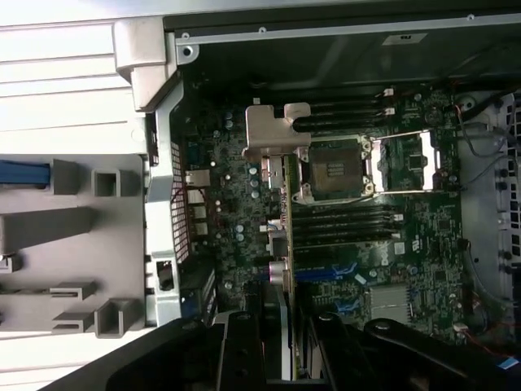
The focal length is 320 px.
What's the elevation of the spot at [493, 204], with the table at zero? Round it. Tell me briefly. Its height is 0 centimetres.
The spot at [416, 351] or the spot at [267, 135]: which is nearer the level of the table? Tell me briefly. The spot at [267, 135] is lower.
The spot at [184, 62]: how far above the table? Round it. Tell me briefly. It's 16 centimetres up.
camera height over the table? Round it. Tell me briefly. It's 38 centimetres up.
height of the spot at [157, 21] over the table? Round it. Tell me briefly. It's 17 centimetres up.
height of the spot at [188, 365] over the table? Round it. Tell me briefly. It's 28 centimetres up.
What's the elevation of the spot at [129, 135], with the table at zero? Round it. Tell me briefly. Its height is 0 centimetres.
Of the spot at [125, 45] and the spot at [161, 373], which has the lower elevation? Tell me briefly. The spot at [125, 45] is lower.
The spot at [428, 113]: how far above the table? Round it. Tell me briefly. It's 2 centimetres up.
